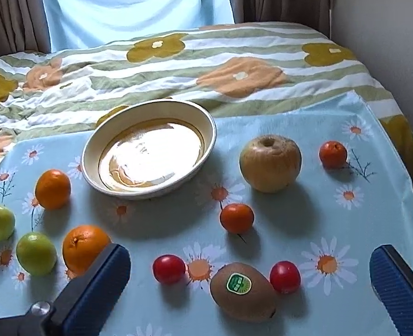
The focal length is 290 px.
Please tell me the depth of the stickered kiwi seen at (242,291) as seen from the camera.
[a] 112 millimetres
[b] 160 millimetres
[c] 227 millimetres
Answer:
[c]
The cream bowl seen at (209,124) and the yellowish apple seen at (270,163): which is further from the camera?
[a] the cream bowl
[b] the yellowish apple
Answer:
[a]
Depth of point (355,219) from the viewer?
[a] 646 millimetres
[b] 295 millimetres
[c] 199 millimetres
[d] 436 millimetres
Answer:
[b]
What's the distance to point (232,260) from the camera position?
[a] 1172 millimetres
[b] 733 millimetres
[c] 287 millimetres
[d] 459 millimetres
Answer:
[c]
